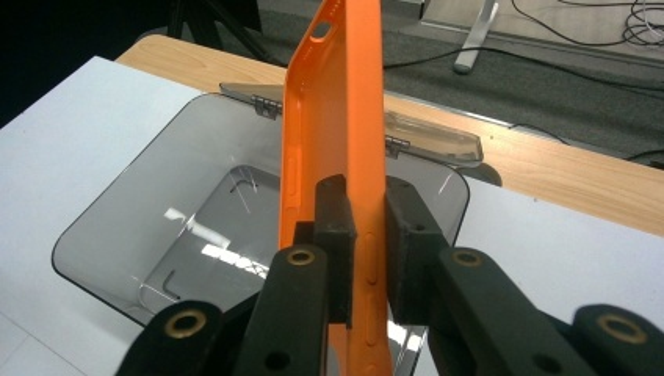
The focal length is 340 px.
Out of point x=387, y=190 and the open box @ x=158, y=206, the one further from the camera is the open box @ x=158, y=206.
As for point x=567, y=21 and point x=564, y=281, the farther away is point x=567, y=21.
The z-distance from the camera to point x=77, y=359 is 0.271 m.
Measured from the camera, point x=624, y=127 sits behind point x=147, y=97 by 0.762 m.
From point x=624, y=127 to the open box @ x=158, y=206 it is 1.513 m.
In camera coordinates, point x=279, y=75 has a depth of 0.479 m.
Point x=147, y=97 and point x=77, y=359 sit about 0.305 m from each other.
